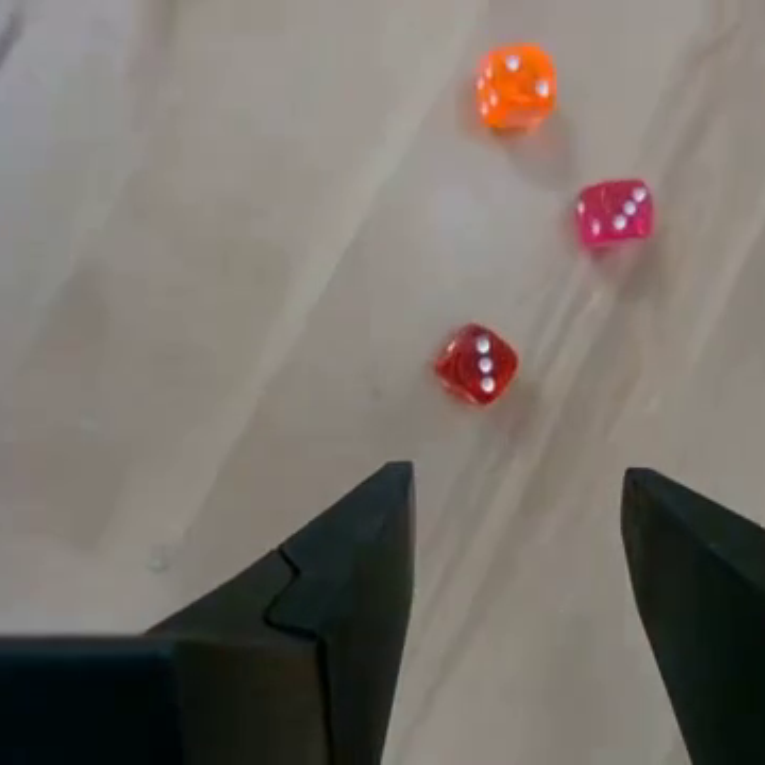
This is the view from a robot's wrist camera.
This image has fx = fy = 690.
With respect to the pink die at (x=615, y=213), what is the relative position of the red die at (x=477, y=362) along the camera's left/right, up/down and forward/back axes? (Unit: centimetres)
left 3.2; down 3.5; back 0.8
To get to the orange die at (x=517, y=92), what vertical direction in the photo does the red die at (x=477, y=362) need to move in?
up
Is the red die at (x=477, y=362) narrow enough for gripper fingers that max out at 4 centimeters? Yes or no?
Yes.
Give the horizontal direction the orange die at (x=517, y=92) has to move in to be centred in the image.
left
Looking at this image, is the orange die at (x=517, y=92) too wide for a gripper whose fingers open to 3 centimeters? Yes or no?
No.
